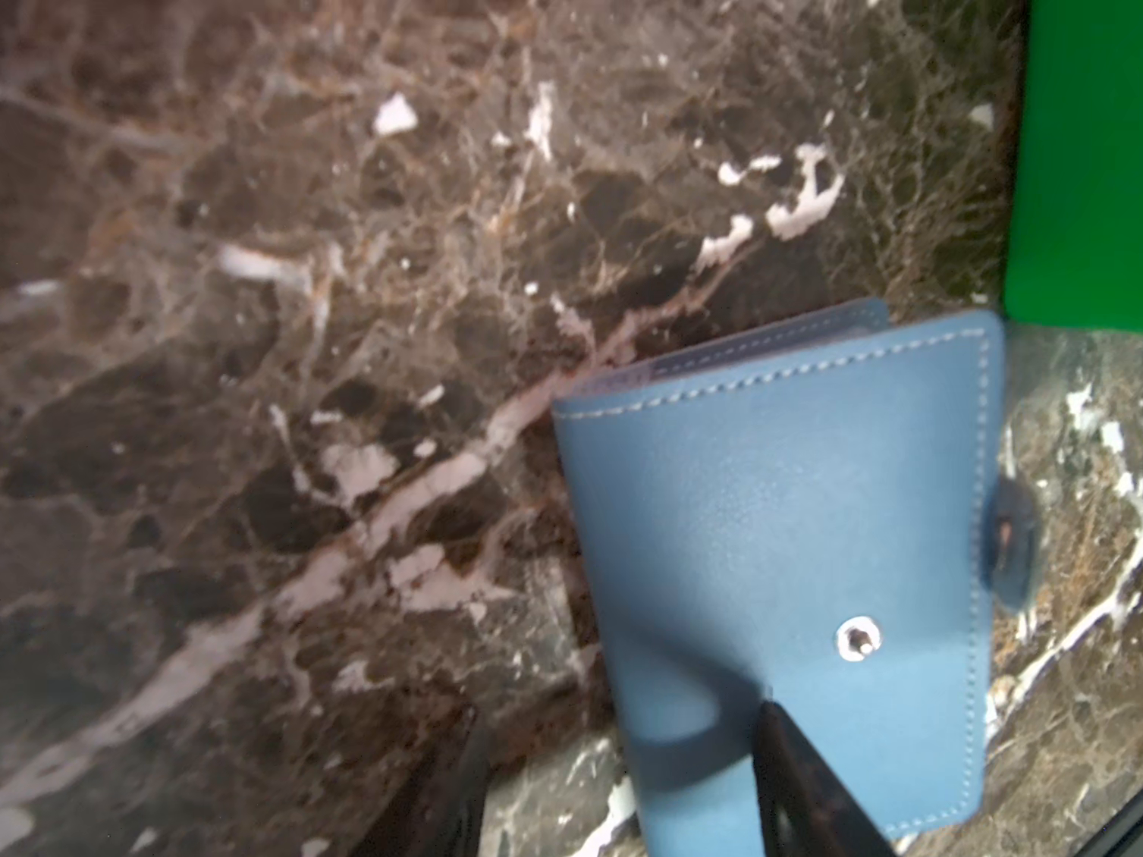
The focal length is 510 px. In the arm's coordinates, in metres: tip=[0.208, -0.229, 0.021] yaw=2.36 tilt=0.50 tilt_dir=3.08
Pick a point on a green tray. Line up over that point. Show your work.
Green tray: at (1138, 70)
Where the gripper would land: (587, 695)
Offset right in the picture ≈ 0.107 m
Offset up in the picture ≈ 0.118 m
Picture right, in the arm's axes = (cos(yaw), sin(yaw)) = (cos(2.36), sin(2.36)) = (-0.710, 0.704)
Picture up, in the arm's axes = (-sin(yaw), cos(yaw)) = (-0.704, -0.710)
Move = offset right * picture right + offset up * picture up = 0.107 * (-0.710, 0.704) + 0.118 * (-0.704, -0.710) = (-0.159, -0.008) m
Goal = tip + move = (0.208, -0.229) + (-0.159, -0.008) = (0.049, -0.237) m
Distance to move = sqrt((-0.159)^2 + (-0.008)^2) = 0.159 m
Already lined up (within 0.02 m)? 0.159 >= 0.02, so no
